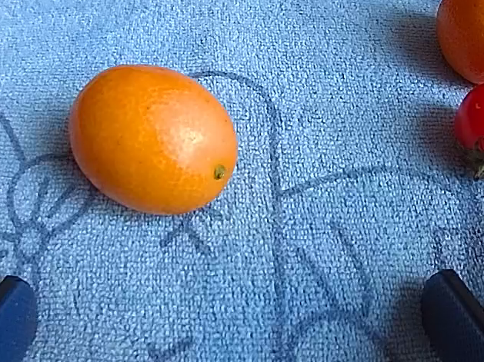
the large orange at 154,137 - width (centimetres) = 4
